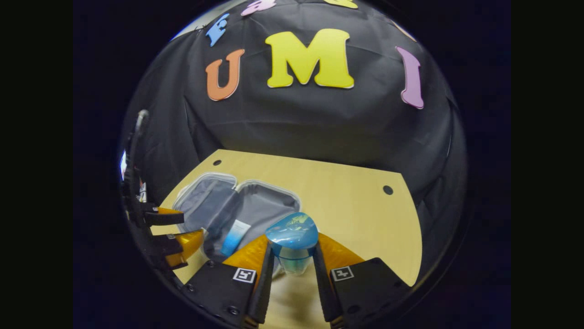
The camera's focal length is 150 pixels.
distance from camera to point <370, 205>?
a) 22.1 centimetres b) 11.7 centimetres c) 41.8 centimetres d) 79.1 centimetres
c
Given 20 centimetres, is point <297, 190> nearer the camera than that?
a) Yes b) No
b
Between point <349, 214> and point <371, 179>, what's the distance?
a) 15.8 centimetres b) 22.3 centimetres c) 31.5 centimetres d) 44.6 centimetres
b
From the camera, how far is point <341, 162>?
a) 38.1 centimetres b) 64.5 centimetres
b
Estimate the camera's range to point <349, 214>.
a) 11.8 centimetres b) 21.7 centimetres c) 40.1 centimetres d) 6.4 centimetres
c
Find the distance between point <371, 179> and the camera.
a) 52.9 centimetres b) 28.4 centimetres c) 15.2 centimetres d) 98.6 centimetres
a
Is it point <332, 128> or point <370, 195> that's closer to the camera?
a) point <332, 128> b) point <370, 195>
b
How much is the distance from point <341, 162> to point <297, 190>?
a) 27.5 centimetres b) 56.4 centimetres
a
